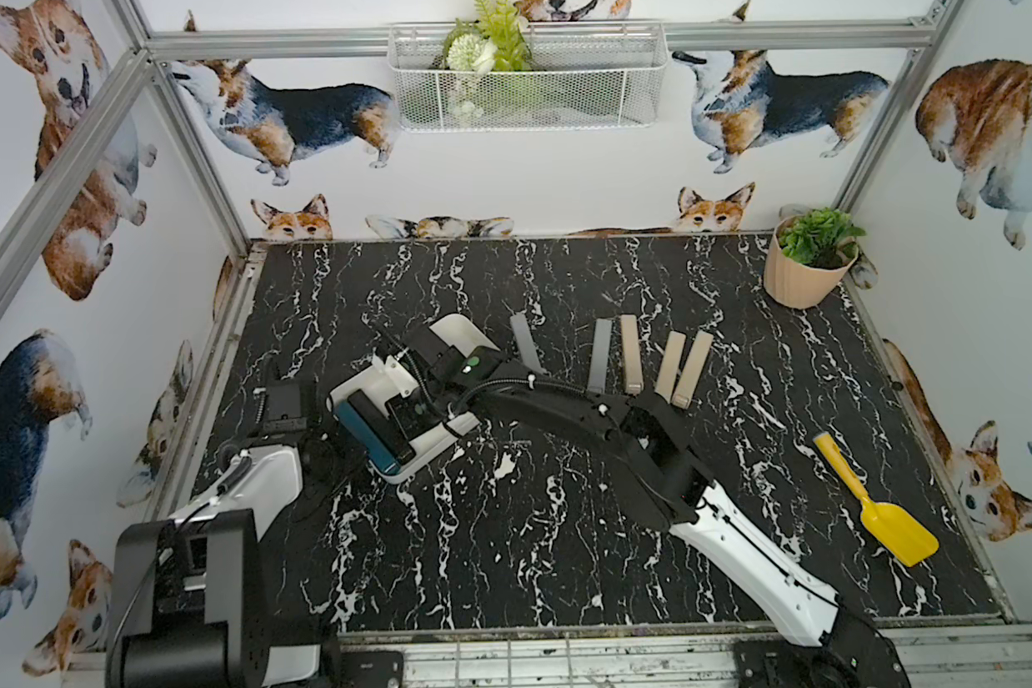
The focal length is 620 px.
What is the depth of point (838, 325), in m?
1.109
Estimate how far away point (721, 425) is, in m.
0.980
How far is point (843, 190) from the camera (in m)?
1.198
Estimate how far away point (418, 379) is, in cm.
80.0
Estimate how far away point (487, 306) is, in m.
1.140
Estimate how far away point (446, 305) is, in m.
1.143
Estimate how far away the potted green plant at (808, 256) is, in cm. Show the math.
Opposite edges: (779, 303), (837, 209)
True size ≈ 18.5 cm
Apparent size = √((837 − 779)² + (303 − 209)²) = 110 px
Depth = focal length × true size ÷ apparent size = 620 × 18.5 ÷ 110 = 104.3 cm
